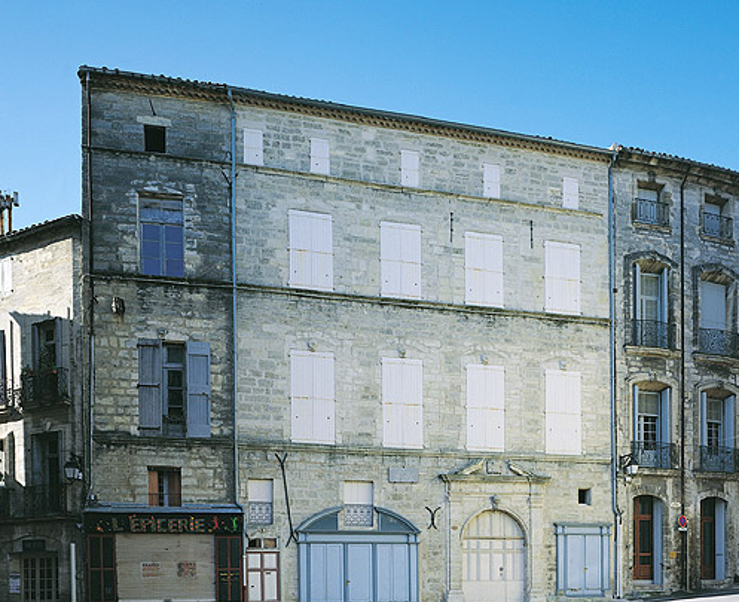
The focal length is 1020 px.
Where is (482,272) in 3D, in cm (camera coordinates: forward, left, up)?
(2750, -304, 76)

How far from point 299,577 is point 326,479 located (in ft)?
7.92

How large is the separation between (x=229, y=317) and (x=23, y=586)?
328 inches

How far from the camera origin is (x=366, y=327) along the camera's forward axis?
85.8 ft

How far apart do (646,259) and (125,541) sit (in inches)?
638

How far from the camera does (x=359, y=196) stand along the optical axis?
26622mm

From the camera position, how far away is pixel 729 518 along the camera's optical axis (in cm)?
2936

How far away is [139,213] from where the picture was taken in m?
24.8

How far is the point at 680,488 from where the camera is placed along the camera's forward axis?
2874cm

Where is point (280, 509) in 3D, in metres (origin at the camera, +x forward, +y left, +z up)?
(24.58, 2.14, -5.01)

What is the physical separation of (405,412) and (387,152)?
6.87 meters

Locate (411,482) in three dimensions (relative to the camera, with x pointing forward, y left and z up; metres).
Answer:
(25.85, -1.06, -4.60)

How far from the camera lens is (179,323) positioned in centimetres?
2459

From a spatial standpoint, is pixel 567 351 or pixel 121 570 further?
pixel 567 351

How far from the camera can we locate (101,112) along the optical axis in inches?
975

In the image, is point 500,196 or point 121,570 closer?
point 121,570

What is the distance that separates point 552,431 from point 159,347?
10670 mm

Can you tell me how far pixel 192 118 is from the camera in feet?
83.6

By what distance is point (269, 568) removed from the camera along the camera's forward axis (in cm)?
2425

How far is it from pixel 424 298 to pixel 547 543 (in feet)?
23.9
